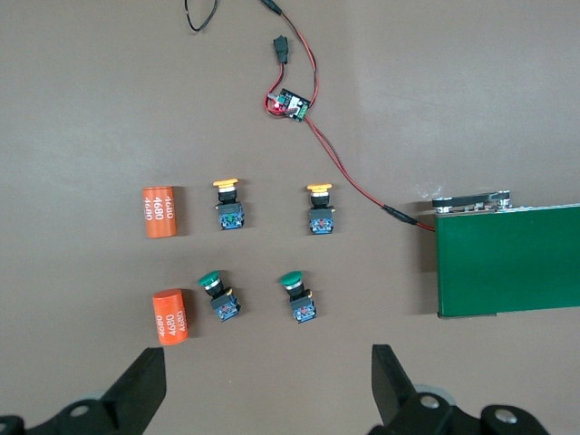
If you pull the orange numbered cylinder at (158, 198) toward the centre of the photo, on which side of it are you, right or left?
right

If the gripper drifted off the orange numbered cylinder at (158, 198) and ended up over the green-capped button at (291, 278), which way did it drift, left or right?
right

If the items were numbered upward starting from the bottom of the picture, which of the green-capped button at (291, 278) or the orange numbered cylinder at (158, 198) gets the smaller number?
the green-capped button

